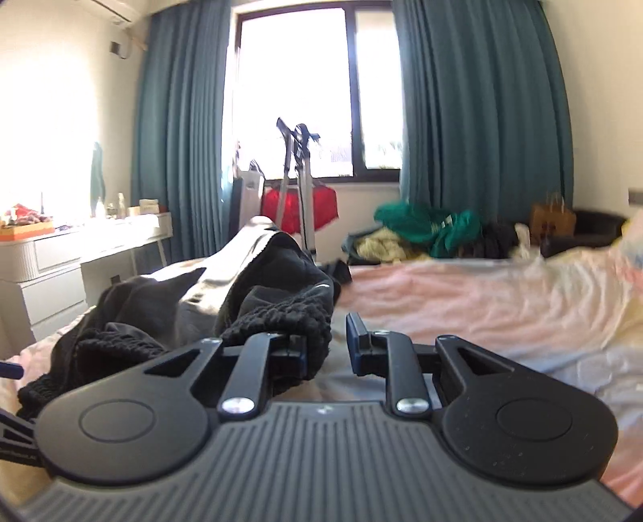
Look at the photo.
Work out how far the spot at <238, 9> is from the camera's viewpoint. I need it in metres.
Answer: 1.751
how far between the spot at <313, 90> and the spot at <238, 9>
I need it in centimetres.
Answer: 101.5
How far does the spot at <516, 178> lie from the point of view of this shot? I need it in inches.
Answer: 65.0
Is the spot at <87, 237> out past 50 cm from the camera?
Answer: yes
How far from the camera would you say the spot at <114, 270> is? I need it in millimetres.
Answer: 1717
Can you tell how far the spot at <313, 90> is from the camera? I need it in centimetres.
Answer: 193.7
